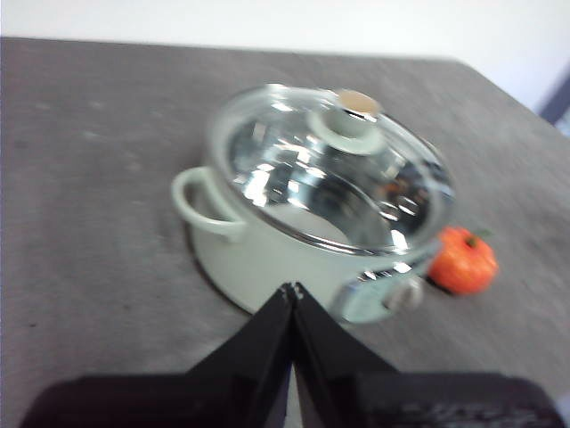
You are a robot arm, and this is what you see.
Q1. Does the left side of the frame lie nearer to the pumpkin @ (464, 267) than the right side does?
A1. No

Q2. Suppose a fan blew on the pumpkin @ (464, 267) from the side that faces away from the centre of the picture. Which way would it get pushed, left or right?
A2. Left

